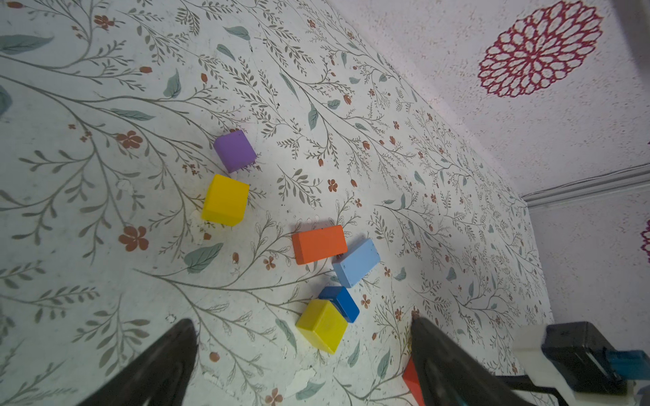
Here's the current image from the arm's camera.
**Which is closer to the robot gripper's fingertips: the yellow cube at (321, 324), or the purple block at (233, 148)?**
the yellow cube

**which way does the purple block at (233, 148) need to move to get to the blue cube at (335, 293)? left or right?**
right

